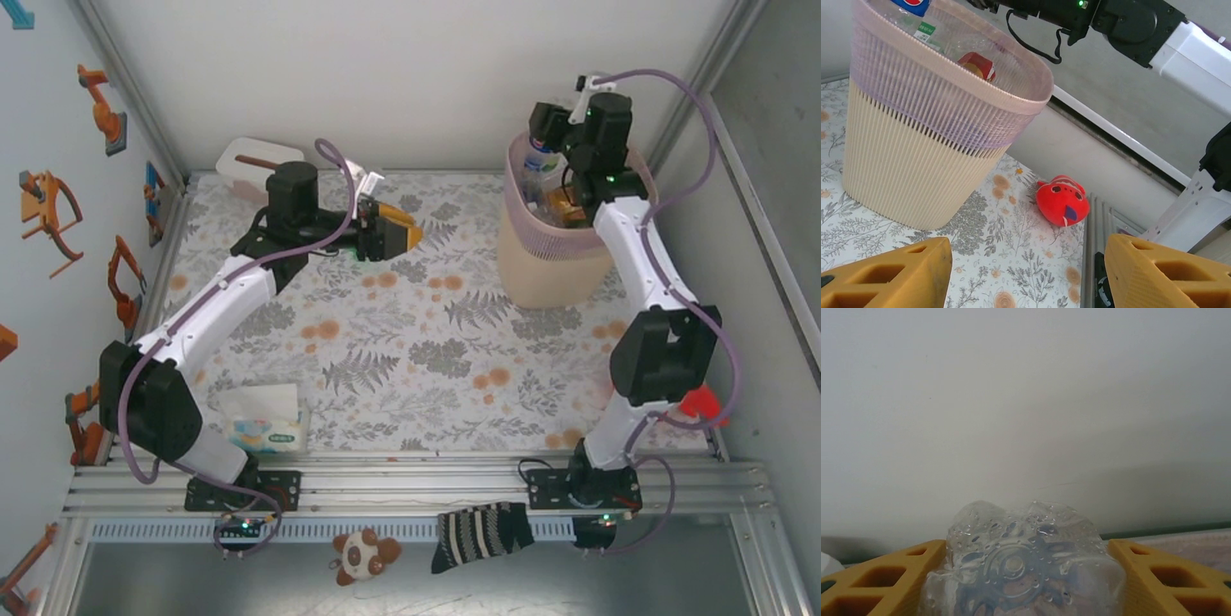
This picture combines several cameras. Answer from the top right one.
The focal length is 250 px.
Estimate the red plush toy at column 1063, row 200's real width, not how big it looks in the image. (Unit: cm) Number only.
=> 12.1
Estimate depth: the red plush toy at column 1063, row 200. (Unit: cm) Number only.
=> 56.4
